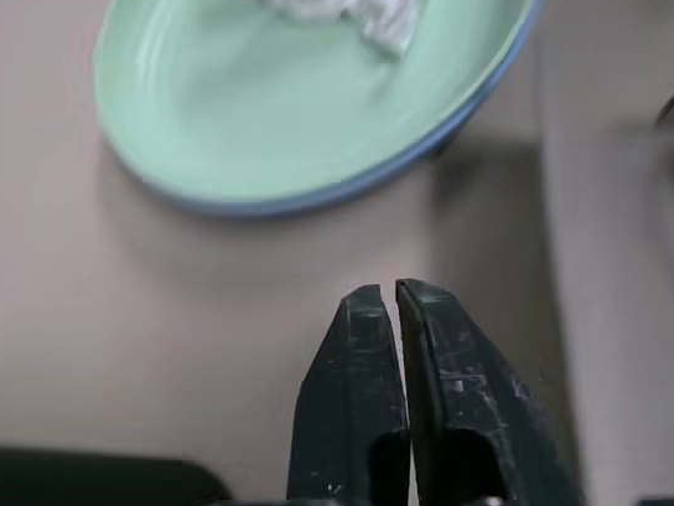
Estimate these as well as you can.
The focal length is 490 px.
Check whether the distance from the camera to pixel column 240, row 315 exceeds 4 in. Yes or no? Yes
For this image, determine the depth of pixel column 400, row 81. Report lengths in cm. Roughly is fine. Its depth is about 17 cm.
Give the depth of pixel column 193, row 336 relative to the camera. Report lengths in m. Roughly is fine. Roughly 0.18 m.
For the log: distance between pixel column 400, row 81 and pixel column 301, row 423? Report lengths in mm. approx 141 mm
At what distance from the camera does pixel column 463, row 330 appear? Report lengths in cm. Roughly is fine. Depth: 8 cm.
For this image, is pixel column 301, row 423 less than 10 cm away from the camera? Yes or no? Yes
